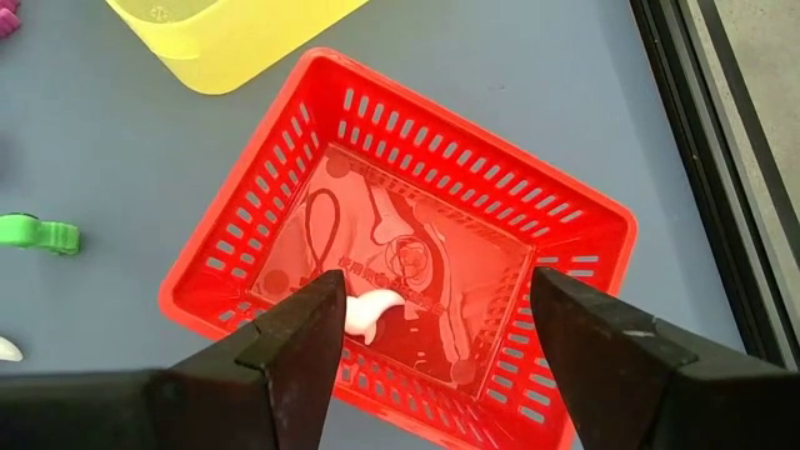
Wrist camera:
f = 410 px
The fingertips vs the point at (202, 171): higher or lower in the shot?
lower
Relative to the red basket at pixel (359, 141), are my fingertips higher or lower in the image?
lower
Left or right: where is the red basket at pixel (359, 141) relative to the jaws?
left
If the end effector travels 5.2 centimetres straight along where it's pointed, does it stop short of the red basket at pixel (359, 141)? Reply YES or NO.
YES
